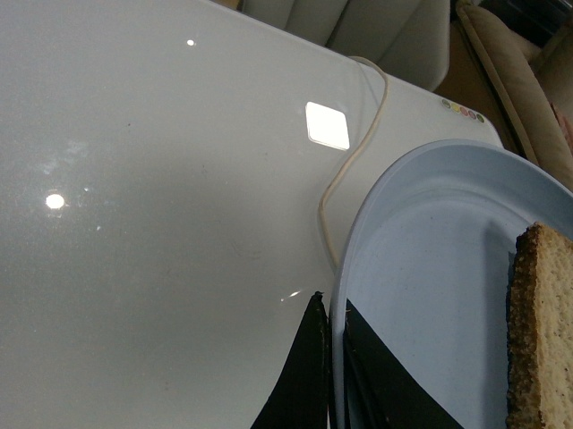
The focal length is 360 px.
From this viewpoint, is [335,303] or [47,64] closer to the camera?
[335,303]

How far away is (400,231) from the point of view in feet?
0.461

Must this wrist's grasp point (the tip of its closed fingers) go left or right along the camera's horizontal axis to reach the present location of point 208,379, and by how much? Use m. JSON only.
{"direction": "left", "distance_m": 0.076}

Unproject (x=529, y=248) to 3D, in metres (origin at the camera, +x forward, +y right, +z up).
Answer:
(0.161, 0.111, -0.013)

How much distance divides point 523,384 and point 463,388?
0.077ft

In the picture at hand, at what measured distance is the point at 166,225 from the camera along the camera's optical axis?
348mm

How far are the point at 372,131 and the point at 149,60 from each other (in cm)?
33.0

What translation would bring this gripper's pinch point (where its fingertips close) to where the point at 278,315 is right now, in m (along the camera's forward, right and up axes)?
(0.258, -0.017, -0.075)

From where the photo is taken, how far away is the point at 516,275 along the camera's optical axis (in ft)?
0.512

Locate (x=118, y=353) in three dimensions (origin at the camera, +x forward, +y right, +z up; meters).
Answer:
(0.283, -0.134, -0.107)

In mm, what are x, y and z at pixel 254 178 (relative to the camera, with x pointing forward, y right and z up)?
(424, -38, 49)

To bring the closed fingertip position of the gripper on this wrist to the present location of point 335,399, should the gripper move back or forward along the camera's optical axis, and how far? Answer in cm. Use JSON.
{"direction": "back", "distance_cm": 1.8}

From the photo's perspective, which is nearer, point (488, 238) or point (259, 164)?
point (488, 238)

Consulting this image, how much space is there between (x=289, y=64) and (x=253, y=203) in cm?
27.0

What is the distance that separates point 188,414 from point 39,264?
6.72 inches

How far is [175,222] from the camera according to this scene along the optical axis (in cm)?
35.3

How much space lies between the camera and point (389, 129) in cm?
60.3

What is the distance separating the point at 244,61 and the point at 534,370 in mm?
498

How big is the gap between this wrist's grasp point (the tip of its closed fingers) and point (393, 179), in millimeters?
47

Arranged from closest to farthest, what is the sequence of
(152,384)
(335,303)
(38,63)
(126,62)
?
1. (335,303)
2. (152,384)
3. (38,63)
4. (126,62)

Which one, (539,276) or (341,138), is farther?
(341,138)

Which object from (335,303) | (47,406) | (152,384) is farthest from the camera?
(152,384)

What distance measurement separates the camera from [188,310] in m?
0.321

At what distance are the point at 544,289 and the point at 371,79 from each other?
571mm

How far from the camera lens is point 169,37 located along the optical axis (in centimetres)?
46.3

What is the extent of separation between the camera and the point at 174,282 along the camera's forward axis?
0.326 meters

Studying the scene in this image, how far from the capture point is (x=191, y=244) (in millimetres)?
350
